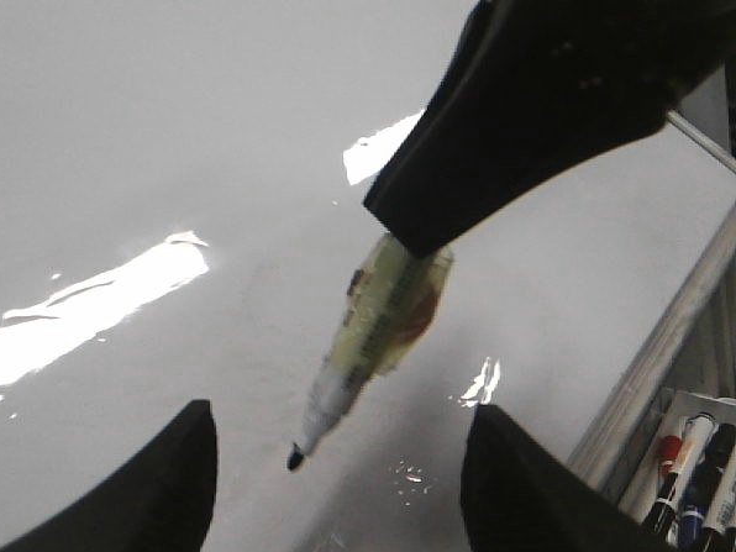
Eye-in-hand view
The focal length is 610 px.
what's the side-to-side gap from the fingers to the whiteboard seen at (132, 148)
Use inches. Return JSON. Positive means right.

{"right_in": -3.8}

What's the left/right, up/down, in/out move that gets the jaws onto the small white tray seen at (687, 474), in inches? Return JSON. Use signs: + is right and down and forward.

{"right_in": 10.4, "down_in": 9.2, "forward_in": 11.0}

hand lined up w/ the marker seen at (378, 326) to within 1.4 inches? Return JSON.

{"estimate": true}

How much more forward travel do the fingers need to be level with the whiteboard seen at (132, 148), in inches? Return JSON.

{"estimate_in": 7.9}

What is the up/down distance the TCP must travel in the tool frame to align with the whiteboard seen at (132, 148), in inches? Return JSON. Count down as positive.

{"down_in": -0.9}

